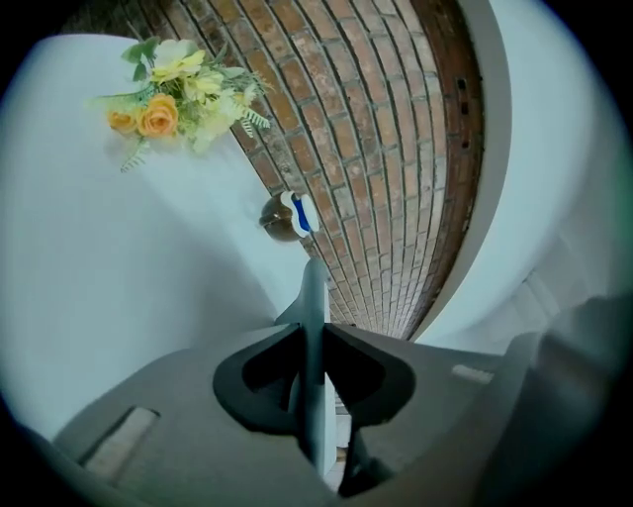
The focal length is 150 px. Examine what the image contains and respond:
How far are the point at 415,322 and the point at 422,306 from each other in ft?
1.618

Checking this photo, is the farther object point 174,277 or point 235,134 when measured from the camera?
point 235,134

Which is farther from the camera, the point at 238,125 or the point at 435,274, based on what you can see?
the point at 435,274

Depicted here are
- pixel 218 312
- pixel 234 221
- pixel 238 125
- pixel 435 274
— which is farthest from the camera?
pixel 435 274

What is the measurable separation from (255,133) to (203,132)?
262 mm

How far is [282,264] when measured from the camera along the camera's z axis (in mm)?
299

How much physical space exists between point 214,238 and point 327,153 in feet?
1.182

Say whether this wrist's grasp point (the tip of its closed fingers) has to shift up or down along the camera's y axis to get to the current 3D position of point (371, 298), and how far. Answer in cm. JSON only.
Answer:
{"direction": "down", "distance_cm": 26.3}

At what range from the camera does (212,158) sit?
172mm

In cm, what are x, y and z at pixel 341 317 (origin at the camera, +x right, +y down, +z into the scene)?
(23.5, 53.8, 113.7)

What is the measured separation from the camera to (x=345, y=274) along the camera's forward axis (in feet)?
2.409

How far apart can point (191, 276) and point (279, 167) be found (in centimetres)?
37.8

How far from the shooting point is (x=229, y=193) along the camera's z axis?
19.9cm

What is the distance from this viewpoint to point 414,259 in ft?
2.202

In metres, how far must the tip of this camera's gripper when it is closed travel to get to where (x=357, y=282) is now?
0.730

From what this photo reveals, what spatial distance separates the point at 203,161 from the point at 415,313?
1690 millimetres

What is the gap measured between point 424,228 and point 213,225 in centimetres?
70.0

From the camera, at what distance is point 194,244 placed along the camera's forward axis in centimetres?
12.8

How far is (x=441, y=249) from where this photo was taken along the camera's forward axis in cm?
61.9

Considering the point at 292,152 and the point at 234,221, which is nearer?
the point at 234,221

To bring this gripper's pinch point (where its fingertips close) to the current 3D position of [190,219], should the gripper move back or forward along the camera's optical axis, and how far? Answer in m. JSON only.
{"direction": "forward", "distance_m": 0.019}

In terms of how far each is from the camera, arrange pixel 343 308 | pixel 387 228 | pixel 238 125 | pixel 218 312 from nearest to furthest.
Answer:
pixel 218 312 < pixel 238 125 < pixel 387 228 < pixel 343 308

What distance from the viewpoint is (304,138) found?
0.334m

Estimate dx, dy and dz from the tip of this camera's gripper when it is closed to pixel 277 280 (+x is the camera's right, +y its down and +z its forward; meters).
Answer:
(-0.072, 0.001, 0.155)

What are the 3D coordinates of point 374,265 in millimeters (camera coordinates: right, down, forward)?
(299, 73, 691)

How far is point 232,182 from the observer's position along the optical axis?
0.211m

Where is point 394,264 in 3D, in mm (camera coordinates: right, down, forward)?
(406, 70, 690)
